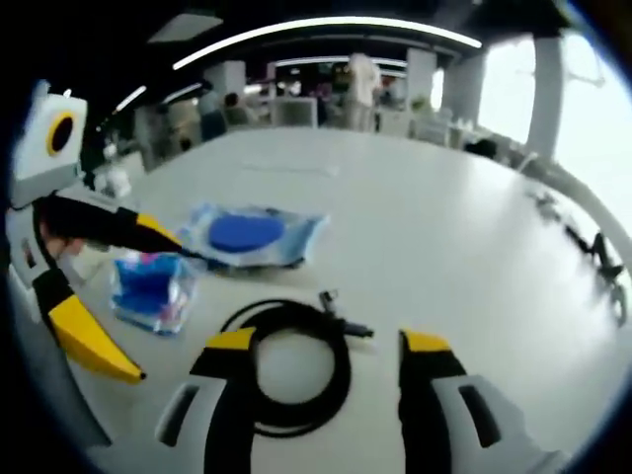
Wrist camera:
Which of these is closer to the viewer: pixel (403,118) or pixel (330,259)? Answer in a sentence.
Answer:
Pixel (330,259) is nearer the lens.
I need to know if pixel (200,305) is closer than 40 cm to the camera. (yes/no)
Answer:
Yes
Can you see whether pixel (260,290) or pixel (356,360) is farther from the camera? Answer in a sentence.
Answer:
The more distant is pixel (260,290).
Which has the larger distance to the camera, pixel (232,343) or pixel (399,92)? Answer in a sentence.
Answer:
Pixel (399,92) is deeper.
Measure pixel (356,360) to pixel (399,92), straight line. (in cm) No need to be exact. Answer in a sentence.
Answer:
It's about 593 cm.
